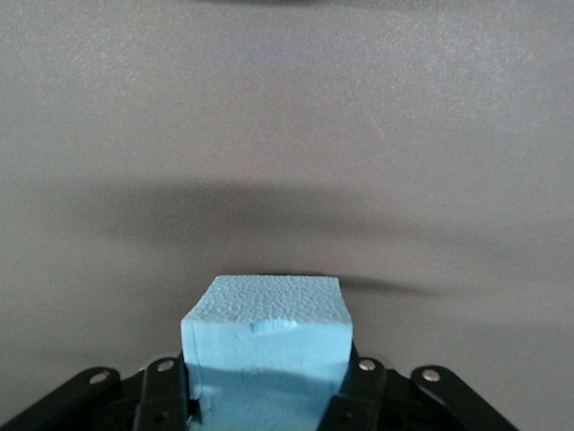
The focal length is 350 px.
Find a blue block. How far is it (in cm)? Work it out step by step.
Location: (267, 338)
Edge pixels: (184, 353), (349, 353)
Size in the image = 349 - 184 = 165 px
Actual size ≈ 5.6 cm
Depth = focal length · actual size / size in the image = 350 · 5.6 / 165 = 11.9 cm
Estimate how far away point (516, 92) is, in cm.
15.8
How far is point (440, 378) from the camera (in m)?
0.104
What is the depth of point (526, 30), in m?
0.152
